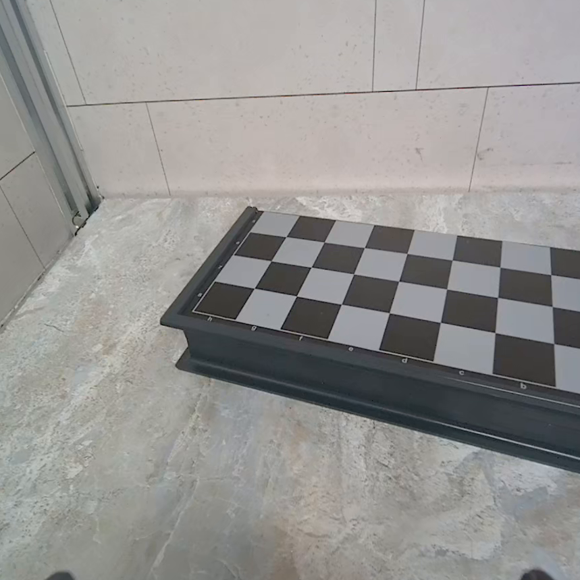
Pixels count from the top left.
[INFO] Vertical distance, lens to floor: 8.0 inches
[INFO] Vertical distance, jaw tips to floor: 4.1 inches
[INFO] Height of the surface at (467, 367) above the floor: 1.4 inches
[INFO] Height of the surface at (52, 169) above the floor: 1.2 inches
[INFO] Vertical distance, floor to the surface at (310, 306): 1.5 inches
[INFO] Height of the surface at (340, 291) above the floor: 1.4 inches
